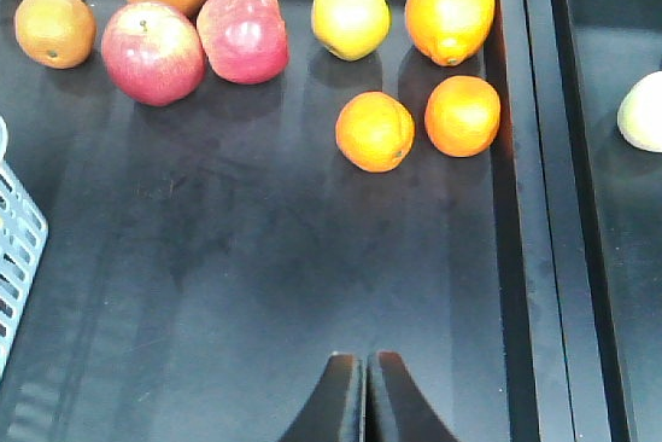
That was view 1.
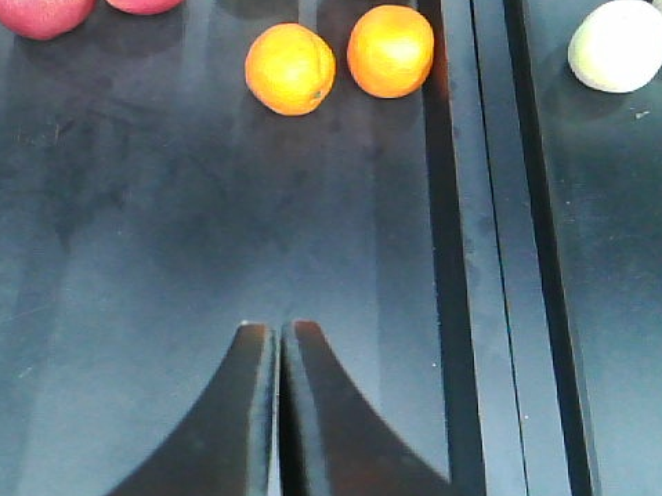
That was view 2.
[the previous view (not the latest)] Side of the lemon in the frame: right.
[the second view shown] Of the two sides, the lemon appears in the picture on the right.
